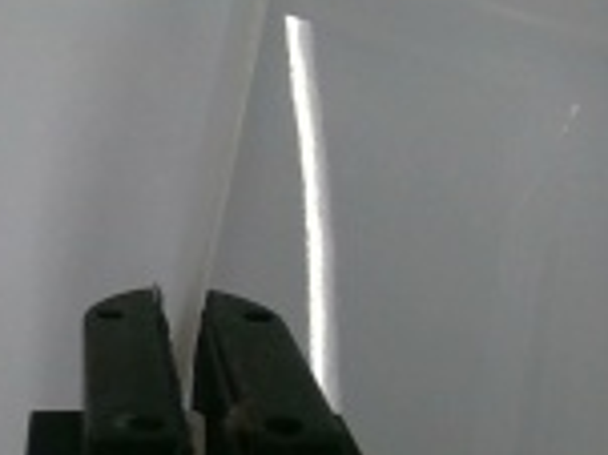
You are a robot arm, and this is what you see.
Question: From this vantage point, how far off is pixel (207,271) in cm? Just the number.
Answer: 10

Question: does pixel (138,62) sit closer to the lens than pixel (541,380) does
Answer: No

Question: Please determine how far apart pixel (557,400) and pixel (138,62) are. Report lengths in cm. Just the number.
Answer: 8

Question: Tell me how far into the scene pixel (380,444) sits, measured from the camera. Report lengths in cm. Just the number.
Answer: 10

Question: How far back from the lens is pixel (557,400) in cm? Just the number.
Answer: 11

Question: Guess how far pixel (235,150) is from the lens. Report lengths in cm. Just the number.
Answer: 11

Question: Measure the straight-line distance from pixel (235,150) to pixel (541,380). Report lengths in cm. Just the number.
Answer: 4

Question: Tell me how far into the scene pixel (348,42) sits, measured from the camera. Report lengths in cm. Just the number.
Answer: 11

